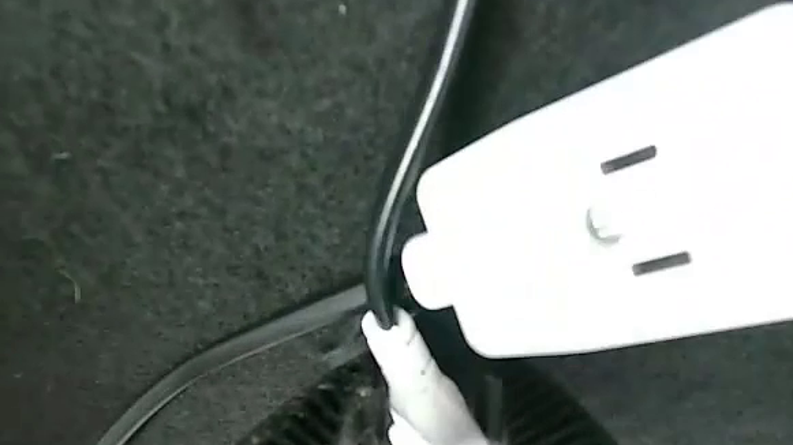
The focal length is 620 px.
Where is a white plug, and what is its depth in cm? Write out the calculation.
Location: (436, 430)
Edge pixels: (388, 435), (460, 392)
Apparent size = sqrt((460 - 388)**2 + (435 - 392)**2) = 84 px
Actual size ~ 1.7 cm
Depth = focal length * actual size / apparent size = 620 * 1.7 / 84 = 12.5 cm
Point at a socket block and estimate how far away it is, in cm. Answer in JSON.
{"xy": [643, 245], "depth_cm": 7.2}
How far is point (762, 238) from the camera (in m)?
0.066
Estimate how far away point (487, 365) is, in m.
0.121
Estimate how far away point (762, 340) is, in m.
0.112
